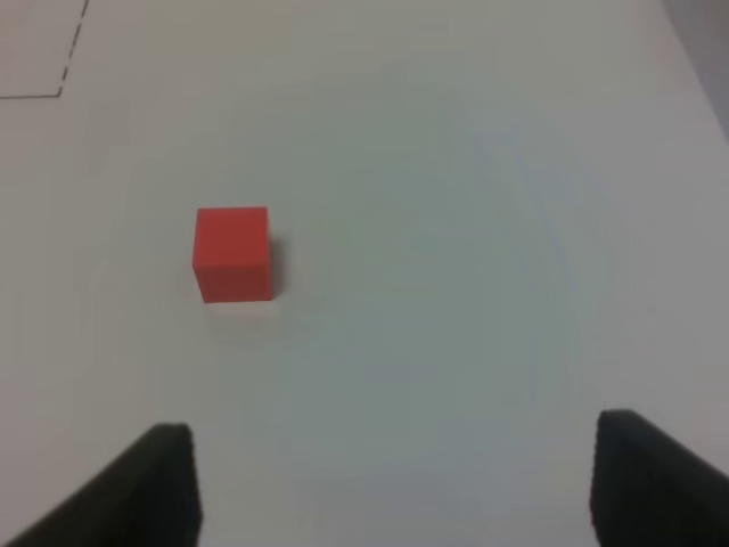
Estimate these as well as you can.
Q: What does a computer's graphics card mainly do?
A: It processes and produces the images shown on the display.
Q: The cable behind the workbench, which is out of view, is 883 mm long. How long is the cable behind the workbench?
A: 883 mm
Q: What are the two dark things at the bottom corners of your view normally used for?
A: They look like gripper fingers, which are normally used for grasping and holding objects.
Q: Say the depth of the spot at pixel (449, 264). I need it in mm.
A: about 423 mm
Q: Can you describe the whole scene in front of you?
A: I see a single red cube resting on a plain, pale surface, with thin dark lines meeting at a corner in the upper left. Two blurry dark shapes, probably the tips of my gripper, show at the bottom left and bottom right.
